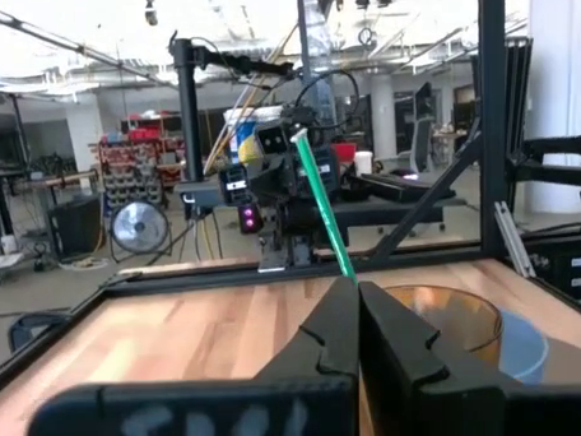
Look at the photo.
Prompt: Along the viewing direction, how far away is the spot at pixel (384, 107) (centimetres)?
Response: From the lens, the spot at pixel (384, 107) is about 400 centimetres away.

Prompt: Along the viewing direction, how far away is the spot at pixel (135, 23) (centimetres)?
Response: From the lens, the spot at pixel (135, 23) is about 427 centimetres away.

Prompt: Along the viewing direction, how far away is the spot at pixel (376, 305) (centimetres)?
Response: From the lens, the spot at pixel (376, 305) is about 9 centimetres away.

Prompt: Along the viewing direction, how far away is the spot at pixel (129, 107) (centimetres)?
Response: From the lens, the spot at pixel (129, 107) is about 454 centimetres away.

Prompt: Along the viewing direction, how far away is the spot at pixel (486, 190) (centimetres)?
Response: From the lens, the spot at pixel (486, 190) is about 73 centimetres away.

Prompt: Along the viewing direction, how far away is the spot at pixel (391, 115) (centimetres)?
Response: From the lens, the spot at pixel (391, 115) is about 400 centimetres away.

